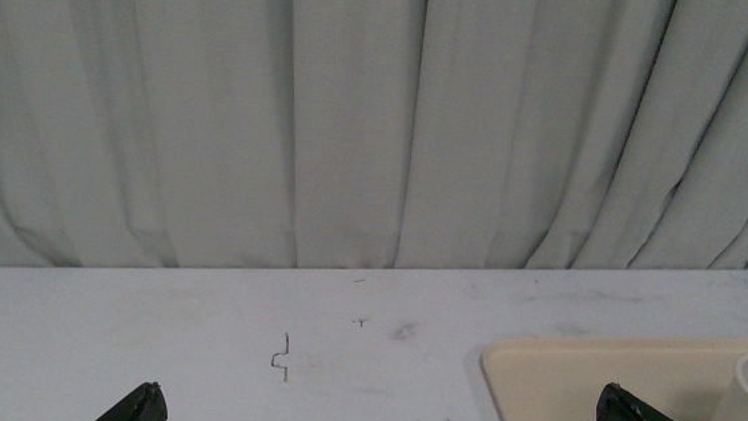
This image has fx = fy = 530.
To center the plate at <562, 401> on the gripper's axis, what sideways and vertical motion is required? Measure in centimetres. Reply in plain English.
19.9 cm right and 25.2 cm down in the end effector's frame.
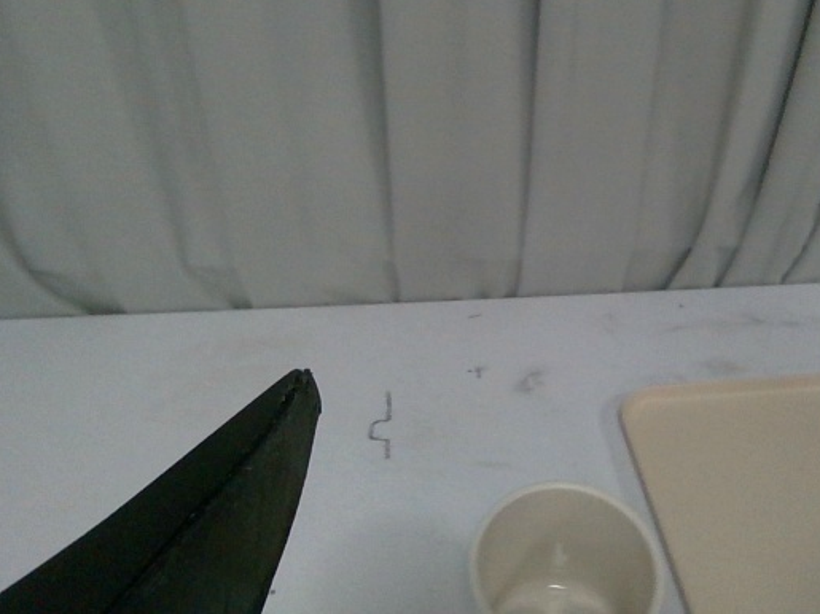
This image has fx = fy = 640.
To center the mug at <566, 560> on the gripper's axis, what sideways and vertical motion is required? Measure in centimetres. Reply in plain English.
2.7 cm right and 27.9 cm down in the end effector's frame.
